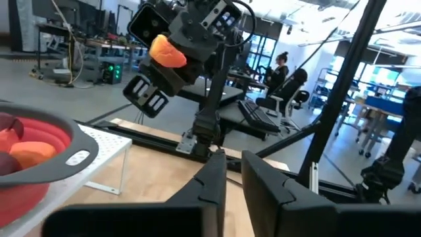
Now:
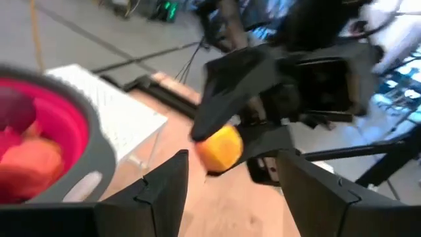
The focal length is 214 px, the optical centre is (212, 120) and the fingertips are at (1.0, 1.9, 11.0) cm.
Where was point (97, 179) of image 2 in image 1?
[86, 154]
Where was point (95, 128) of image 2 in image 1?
[77, 131]
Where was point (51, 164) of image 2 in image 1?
[50, 151]
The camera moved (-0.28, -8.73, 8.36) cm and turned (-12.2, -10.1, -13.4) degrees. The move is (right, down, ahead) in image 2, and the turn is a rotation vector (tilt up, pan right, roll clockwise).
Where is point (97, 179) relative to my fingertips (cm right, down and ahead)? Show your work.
Same point in image 1: (86, 154)
Lens distortion: small
With the camera's turn undone = (86, 154) rotated by (12.2, 10.1, 13.4) degrees = (133, 84)
Shift in y = 84 - 179 = -95 px
Pixels from centre = 84 - 120 = -36 px
Depth = (focal length × move down - pixels from centre × move ahead) / shift = (214 × (-8.73) - (-36) × 8.36) / (-95) = (-1868.22 - (-300.96)) / (-95) = -1567.26 / (-95) = 16.5 cm
Right of the camera = (x - centre x) × depth / focal length = (97 - 212) × 16.5 / 214 = -8.9 cm
Down from the camera = (y - centre y) × depth / focal length = (179 - 120) × 16.5 / 214 = 4.5 cm
Offset = (right, down, depth) - fingertips = (-8.9, 4.5, 16.5) - (1.0, 1.9, 11.0) = (-9.9, 2.6, 5.5) cm
If I closed now, would that point be between the fingertips? no
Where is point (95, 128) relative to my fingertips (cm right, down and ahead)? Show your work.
Same point in image 1: (77, 131)
Lens distortion: small
With the camera's turn undone = (77, 131) rotated by (12.2, 10.1, 13.4) degrees = (128, 61)
Shift in y = 61 - 128 = -67 px
Pixels from centre = 61 - 120 = -59 px
Depth = (focal length × move down - pixels from centre × move ahead) / shift = (214 × (-8.73) - (-59) × 8.36) / (-67) = (-1868.22 - (-493.24)) / (-67) = -1374.98 / (-67) = 20.5 cm
Right of the camera = (x - centre x) × depth / focal length = (95 - 212) × 20.5 / 214 = -11.2 cm
Down from the camera = (y - centre y) × depth / focal length = (128 - 120) × 20.5 / 214 = 0.8 cm
Offset = (right, down, depth) - fingertips = (-11.2, 0.8, 20.5) - (1.0, 1.9, 11.0) = (-12.2, -1.1, 9.5) cm
If I closed now, would that point be between the fingertips? no
